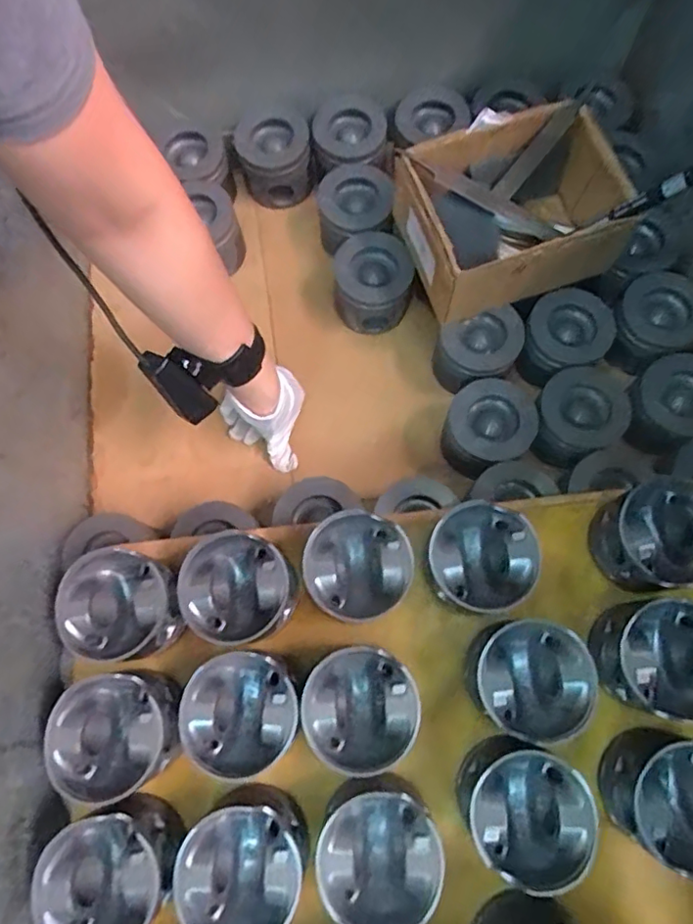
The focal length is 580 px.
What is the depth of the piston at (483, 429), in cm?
62.6
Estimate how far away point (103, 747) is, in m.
0.433
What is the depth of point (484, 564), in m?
0.467
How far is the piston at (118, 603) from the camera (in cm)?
49.7
